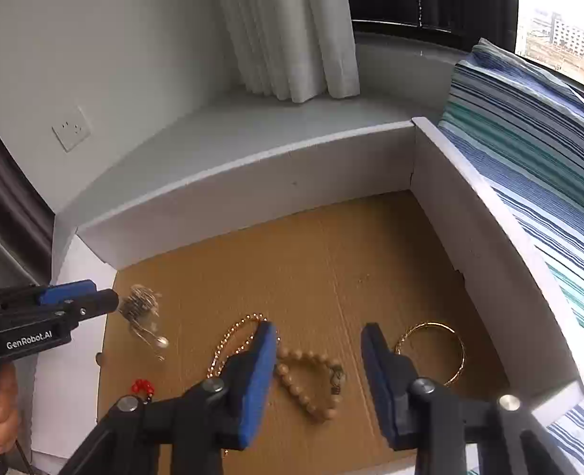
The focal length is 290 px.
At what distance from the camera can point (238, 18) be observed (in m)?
0.530

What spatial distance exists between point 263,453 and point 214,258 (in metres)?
0.231

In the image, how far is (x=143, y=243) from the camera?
0.362 metres

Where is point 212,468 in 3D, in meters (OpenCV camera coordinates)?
(-0.019, 0.051, 0.048)

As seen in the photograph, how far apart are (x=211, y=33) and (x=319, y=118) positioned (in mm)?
442

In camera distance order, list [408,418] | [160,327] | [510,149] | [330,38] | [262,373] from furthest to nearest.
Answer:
[330,38]
[510,149]
[160,327]
[262,373]
[408,418]

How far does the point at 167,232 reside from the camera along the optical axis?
355 millimetres

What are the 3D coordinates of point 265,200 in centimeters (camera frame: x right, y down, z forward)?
(-3.1, -4.4, 34.4)

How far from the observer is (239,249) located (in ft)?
1.157

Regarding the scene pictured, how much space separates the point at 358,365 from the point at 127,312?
22.0 centimetres

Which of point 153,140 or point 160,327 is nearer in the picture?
point 160,327

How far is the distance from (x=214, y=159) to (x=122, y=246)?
247mm

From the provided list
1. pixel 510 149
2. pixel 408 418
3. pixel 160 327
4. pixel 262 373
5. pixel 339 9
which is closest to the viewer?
pixel 408 418

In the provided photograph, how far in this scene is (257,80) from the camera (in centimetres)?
64.6

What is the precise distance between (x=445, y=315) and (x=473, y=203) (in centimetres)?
10.8

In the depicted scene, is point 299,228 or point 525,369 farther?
point 299,228

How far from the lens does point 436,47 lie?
0.435m

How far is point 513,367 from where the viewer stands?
176 mm

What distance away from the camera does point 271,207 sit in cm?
35.4

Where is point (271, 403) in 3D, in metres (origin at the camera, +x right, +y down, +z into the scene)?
(-0.021, 0.145, 0.228)

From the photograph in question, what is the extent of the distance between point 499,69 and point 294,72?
39.8 cm

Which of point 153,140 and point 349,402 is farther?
point 153,140

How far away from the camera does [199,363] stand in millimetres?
268
